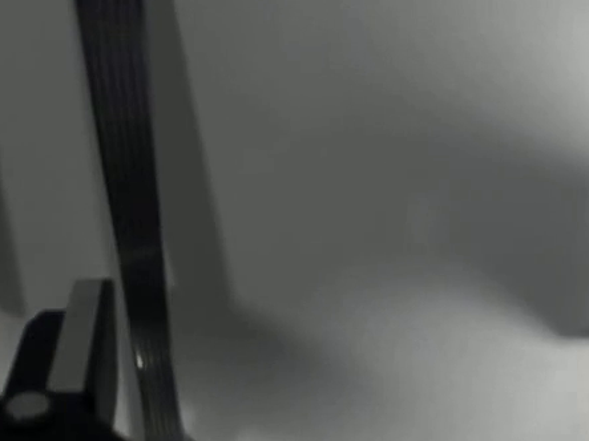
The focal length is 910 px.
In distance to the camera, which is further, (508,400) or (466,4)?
(508,400)

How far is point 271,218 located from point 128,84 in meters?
0.034

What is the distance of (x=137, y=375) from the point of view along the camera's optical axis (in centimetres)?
16.6

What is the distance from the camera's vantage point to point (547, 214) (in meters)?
0.164

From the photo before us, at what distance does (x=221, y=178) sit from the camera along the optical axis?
0.508 ft

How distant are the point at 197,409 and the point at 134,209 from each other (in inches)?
1.65

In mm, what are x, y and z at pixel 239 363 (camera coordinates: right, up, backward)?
(-10, -26, -168)

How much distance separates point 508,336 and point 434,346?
14 mm

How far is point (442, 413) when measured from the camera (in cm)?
17.6

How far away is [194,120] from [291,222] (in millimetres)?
25

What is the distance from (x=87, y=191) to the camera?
0.153m

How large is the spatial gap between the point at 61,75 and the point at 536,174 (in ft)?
0.268

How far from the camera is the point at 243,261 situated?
16.1cm

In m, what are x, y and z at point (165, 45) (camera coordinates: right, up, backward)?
(-0.021, 0.028, -0.146)

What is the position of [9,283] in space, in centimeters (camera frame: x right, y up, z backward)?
(-5.1, -1.1, -15.7)

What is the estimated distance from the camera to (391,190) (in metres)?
0.159

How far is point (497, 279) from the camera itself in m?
0.168

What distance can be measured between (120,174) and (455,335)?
0.068 m

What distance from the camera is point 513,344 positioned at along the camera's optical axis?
17.3 cm

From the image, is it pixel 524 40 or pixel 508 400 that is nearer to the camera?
pixel 524 40
